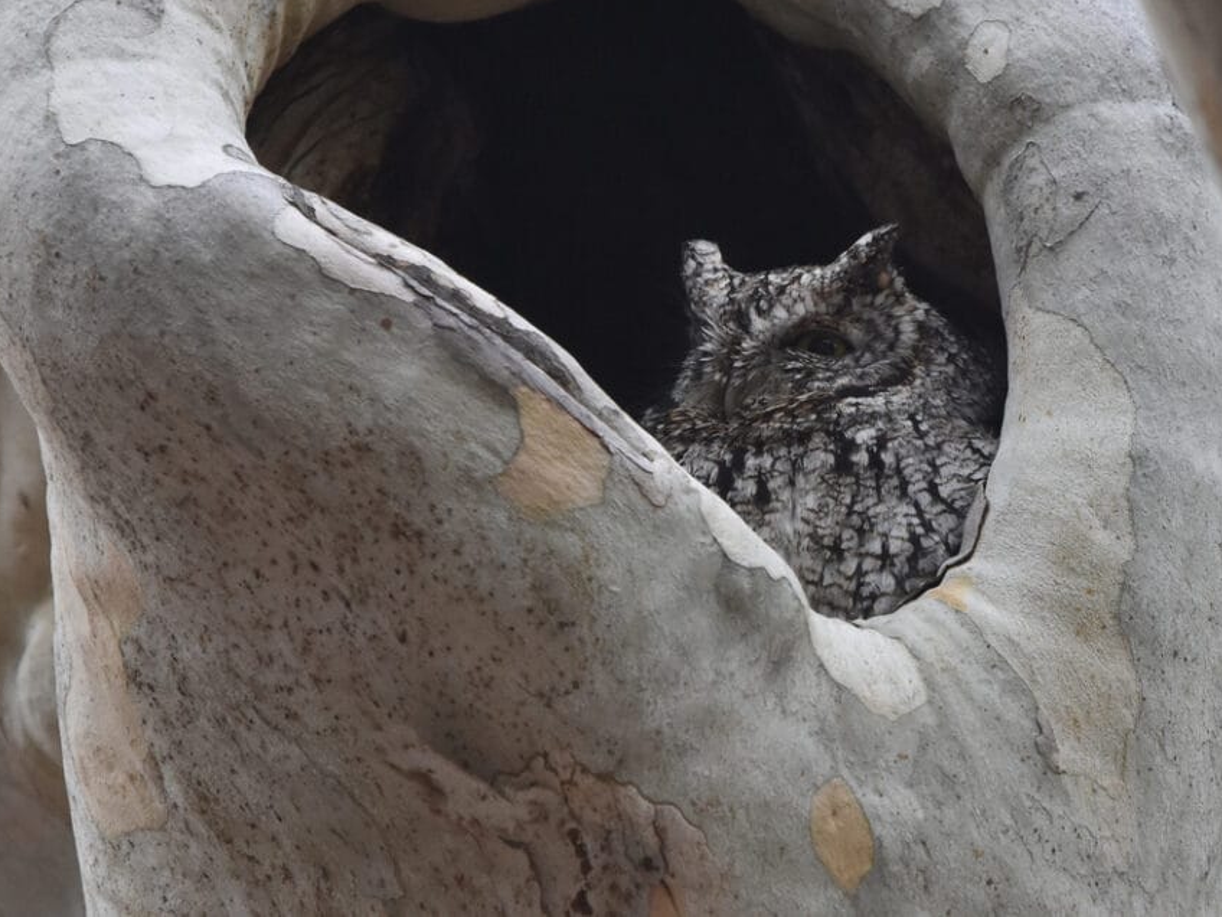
Planning a pinch grasp: is the screech owl narrower than the 7 in finger gap? True or false? True.
